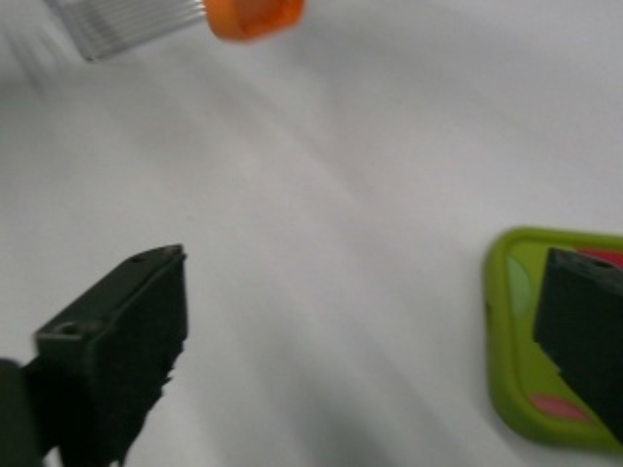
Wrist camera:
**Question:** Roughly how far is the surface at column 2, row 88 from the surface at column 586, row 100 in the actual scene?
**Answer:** approximately 34.7 centimetres

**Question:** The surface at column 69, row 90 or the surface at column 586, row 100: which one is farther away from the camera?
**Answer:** the surface at column 69, row 90

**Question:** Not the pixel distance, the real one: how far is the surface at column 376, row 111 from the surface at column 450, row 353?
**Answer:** approximately 13.4 centimetres

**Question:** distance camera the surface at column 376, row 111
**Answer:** approximately 22.5 centimetres

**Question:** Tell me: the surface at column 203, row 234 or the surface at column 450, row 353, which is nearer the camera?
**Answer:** the surface at column 450, row 353

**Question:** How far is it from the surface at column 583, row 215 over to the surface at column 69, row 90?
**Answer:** approximately 29.1 centimetres

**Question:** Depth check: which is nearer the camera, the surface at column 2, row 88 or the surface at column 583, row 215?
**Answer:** the surface at column 583, row 215

